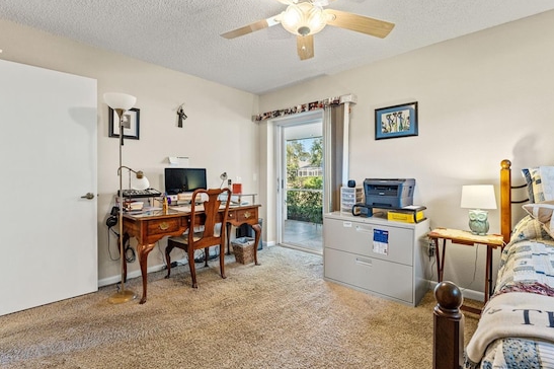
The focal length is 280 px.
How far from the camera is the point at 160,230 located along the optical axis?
257cm

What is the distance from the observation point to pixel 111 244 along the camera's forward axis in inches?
116

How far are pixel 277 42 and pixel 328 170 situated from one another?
1609mm

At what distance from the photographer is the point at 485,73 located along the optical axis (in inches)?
92.0

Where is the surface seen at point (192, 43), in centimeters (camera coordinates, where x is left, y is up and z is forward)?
(82, 139, 267)

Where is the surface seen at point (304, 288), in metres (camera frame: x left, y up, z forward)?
(-0.27, -1.00, 2.72)

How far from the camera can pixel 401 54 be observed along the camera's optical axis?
2.82 meters

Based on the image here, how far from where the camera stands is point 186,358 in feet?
5.68

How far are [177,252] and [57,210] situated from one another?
1.33 meters

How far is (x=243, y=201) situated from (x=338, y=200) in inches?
58.0

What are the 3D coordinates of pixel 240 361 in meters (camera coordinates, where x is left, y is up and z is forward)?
(0.21, -1.05, 1.69)

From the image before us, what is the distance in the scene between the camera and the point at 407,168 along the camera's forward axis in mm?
2844

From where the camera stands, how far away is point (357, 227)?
8.76 ft

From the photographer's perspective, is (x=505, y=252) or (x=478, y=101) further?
(x=478, y=101)

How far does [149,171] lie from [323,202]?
2128 mm

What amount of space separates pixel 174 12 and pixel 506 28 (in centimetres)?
275

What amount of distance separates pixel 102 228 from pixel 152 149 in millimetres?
980

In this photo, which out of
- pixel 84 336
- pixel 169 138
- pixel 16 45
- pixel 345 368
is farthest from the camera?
pixel 169 138

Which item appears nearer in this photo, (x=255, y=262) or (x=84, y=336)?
(x=84, y=336)

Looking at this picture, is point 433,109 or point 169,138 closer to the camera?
point 433,109

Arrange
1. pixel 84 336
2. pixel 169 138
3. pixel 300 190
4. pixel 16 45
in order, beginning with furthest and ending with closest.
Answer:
pixel 300 190, pixel 169 138, pixel 16 45, pixel 84 336

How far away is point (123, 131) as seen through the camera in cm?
284

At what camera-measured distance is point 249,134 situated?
4.28m
